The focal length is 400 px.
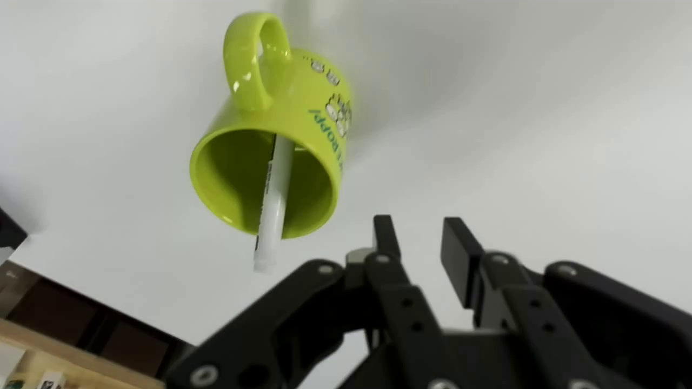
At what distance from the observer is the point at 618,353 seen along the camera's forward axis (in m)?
0.106

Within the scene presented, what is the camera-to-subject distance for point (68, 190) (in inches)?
15.46

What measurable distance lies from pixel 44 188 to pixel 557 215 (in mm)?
488

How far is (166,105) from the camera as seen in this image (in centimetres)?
31.1

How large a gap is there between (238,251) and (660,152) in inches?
15.25

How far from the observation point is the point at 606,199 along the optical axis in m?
0.330

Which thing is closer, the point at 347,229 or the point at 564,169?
the point at 564,169

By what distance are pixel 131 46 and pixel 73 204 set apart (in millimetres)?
213

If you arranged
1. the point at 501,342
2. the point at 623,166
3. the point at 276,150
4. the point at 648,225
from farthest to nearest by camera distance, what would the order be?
the point at 648,225 > the point at 623,166 > the point at 276,150 > the point at 501,342

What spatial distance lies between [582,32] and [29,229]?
21.91 inches

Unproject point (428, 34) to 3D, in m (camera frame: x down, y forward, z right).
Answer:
(-0.103, 0.253, 0.052)

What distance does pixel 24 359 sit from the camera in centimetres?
85.4

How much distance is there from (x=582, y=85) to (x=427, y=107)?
0.335 feet

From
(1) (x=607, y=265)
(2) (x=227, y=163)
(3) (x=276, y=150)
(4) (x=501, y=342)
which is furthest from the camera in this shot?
(1) (x=607, y=265)

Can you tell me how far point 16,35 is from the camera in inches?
11.12

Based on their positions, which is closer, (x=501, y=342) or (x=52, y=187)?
(x=501, y=342)

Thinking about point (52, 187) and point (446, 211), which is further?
point (52, 187)

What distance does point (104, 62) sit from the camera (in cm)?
29.1

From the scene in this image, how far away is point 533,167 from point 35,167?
44.6cm

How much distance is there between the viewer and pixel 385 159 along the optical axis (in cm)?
32.6

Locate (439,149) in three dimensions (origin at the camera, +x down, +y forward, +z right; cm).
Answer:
(-3.7, 31.3, 7.2)

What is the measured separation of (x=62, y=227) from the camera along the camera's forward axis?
43.6 cm

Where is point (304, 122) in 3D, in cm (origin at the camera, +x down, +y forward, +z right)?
(-3.9, 21.2, -2.3)
